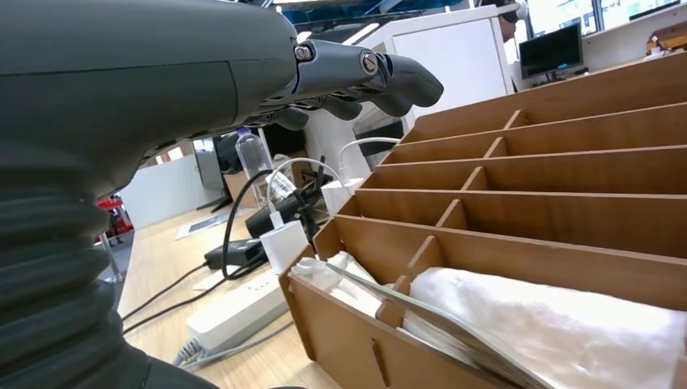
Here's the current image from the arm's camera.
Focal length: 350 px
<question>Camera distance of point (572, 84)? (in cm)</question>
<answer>Maybe 16.4 cm.</answer>
